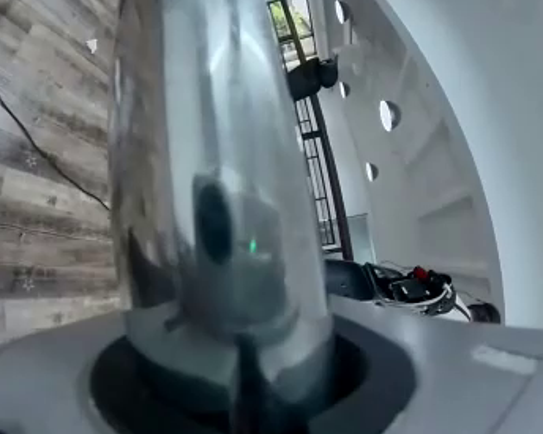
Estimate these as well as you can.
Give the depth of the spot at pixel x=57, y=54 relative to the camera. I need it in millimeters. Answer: 571 mm
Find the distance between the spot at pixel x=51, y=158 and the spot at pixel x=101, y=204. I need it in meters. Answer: 0.280 m
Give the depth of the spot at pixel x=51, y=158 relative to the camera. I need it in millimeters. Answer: 608 mm
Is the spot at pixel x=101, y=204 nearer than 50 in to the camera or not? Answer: yep
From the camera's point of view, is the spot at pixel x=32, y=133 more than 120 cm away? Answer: nope
